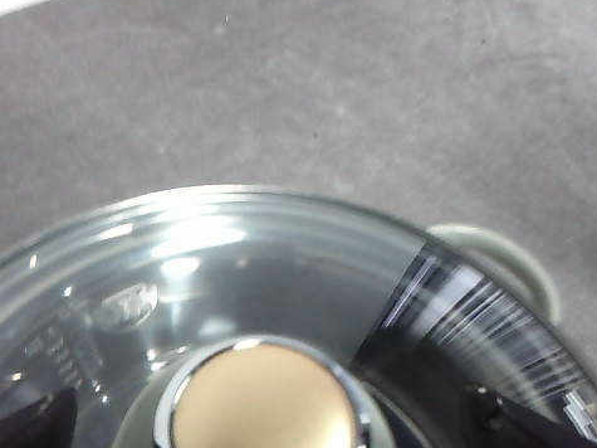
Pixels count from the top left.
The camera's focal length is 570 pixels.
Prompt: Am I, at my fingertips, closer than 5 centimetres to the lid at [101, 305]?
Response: No

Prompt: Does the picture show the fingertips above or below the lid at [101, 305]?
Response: Below

